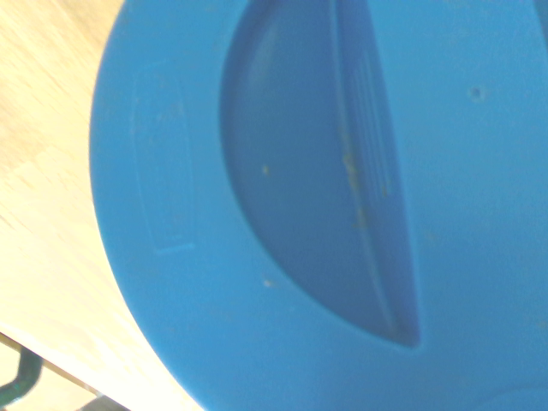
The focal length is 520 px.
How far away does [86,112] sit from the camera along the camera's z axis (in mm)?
337

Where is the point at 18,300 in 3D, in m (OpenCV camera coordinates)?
(-0.205, 0.080, 0.418)

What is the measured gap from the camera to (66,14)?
0.981ft

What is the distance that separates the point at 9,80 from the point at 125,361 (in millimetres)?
293

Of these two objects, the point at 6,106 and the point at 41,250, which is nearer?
the point at 6,106

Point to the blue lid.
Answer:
(326, 206)

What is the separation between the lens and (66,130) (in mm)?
340

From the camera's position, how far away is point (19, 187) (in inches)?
14.02

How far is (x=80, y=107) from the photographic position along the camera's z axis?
0.334 m

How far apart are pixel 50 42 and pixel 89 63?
0.024 meters

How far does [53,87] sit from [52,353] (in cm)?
25.8

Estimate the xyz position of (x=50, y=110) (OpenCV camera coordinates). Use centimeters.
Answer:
(-14.1, -5.7, 32.9)

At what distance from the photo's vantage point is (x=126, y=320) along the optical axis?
461 millimetres

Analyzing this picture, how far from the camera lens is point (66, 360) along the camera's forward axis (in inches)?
18.77

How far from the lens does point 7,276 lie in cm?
39.9

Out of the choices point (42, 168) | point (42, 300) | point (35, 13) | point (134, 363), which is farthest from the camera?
point (134, 363)

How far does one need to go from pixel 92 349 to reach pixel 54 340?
0.120 ft

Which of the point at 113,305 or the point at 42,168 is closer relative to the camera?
the point at 42,168
